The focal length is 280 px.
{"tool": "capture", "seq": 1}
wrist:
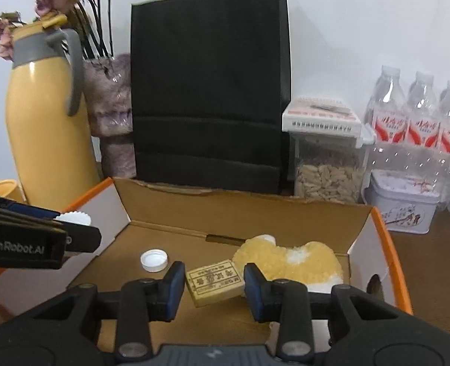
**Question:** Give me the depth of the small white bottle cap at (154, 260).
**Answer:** 29.0 cm

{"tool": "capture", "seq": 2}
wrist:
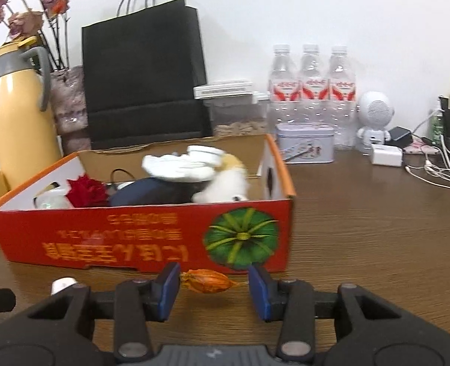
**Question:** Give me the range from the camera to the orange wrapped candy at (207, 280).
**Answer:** 15.8 cm

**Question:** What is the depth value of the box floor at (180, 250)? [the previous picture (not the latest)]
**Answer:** 32.0 cm

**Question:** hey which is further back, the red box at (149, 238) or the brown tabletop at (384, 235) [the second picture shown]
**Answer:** the brown tabletop

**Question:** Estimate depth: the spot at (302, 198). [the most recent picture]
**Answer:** 36.3 cm

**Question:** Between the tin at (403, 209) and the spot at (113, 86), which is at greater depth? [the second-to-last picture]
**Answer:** the spot at (113, 86)

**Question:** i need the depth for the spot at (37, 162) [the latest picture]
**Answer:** 43.9 cm

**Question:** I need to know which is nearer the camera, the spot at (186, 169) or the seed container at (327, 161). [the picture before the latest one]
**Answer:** the seed container at (327, 161)

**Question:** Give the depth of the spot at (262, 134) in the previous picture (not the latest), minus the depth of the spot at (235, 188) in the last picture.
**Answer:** 8.4 cm

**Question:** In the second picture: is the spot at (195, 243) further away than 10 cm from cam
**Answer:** yes

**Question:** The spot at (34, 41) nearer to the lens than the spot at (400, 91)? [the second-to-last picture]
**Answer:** yes

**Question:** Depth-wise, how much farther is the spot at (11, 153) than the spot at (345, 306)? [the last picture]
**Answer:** 33.0 cm

